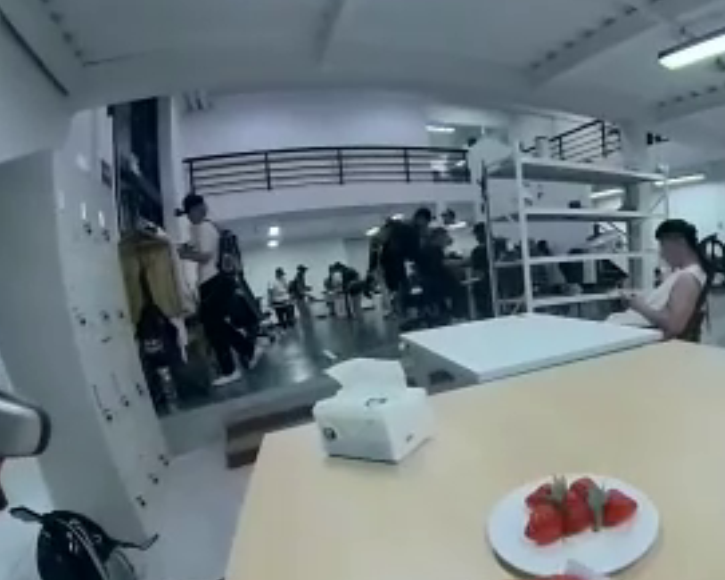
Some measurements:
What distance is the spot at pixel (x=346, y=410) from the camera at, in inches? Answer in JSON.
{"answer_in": 21.4}
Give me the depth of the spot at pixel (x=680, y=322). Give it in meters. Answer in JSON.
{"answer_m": 1.494}
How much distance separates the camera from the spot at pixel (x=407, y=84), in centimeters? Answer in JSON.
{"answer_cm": 374.3}
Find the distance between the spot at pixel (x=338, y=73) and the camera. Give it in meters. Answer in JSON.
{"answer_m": 3.658}
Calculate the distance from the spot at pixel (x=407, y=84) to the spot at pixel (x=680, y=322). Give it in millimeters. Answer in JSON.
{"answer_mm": 3191}
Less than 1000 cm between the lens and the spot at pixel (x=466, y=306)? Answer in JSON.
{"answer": true}
